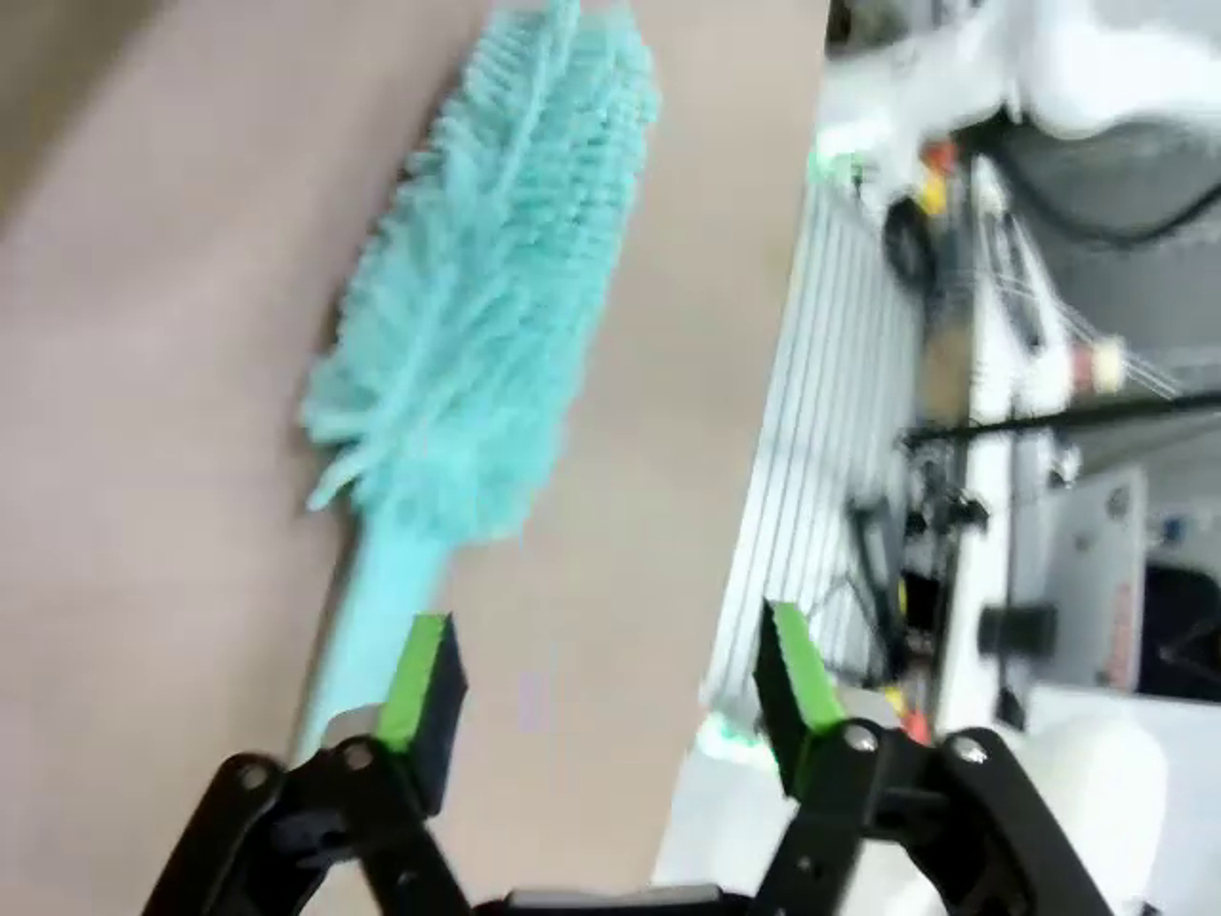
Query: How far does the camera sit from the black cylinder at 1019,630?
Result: It's about 30.3 in away.
